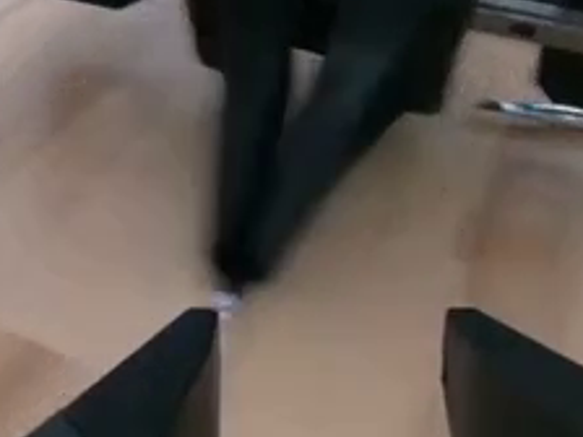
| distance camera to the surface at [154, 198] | 8 inches. |
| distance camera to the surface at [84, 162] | 9 inches. |
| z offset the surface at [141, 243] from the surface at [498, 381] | 4 inches. |
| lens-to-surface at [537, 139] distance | 10 inches. |
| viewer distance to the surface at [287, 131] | 7 inches. |
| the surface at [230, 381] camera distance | 7 inches. |
